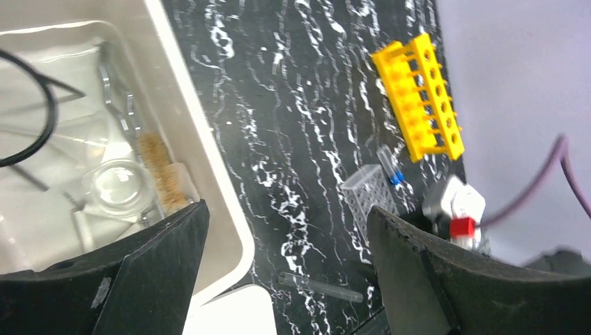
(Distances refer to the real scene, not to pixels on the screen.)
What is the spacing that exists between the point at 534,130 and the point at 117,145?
2.528ft

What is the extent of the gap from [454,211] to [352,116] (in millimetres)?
308

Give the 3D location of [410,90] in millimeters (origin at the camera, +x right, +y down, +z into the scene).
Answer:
(242, -160, 601)

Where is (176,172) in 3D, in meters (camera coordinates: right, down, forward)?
(-0.114, 0.002, 0.301)

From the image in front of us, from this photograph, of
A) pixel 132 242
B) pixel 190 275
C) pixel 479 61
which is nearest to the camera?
pixel 132 242

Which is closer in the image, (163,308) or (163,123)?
(163,308)

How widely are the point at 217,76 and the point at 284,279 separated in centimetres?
31.0

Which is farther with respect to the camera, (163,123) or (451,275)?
(163,123)

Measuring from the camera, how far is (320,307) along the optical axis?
0.505 m

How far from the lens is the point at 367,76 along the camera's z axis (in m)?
0.559

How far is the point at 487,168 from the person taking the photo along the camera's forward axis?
2.379 feet

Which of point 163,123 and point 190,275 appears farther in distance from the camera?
point 163,123

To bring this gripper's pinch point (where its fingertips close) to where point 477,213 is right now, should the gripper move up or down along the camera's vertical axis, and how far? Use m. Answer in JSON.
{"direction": "down", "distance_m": 0.022}

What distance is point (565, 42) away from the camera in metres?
0.550

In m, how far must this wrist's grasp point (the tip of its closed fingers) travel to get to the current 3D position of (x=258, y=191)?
0.296

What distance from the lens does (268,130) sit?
45.0 cm

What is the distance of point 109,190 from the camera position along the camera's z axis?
0.338 metres

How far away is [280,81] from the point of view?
18.14 inches

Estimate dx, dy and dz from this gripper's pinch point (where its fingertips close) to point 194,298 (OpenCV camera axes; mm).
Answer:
(-77, 89, 100)

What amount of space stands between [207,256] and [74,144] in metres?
0.190

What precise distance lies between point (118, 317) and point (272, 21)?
461 mm

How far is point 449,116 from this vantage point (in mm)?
541

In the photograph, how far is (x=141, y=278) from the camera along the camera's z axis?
8.3 centimetres

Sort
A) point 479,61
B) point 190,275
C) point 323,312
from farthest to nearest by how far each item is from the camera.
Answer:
1. point 479,61
2. point 323,312
3. point 190,275

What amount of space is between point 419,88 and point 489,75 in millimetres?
206

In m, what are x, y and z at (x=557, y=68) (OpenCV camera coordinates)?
(0.512, -0.196, 0.570)

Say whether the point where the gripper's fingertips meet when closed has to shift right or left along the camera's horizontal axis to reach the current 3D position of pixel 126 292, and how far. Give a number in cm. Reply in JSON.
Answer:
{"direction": "left", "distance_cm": 3.9}
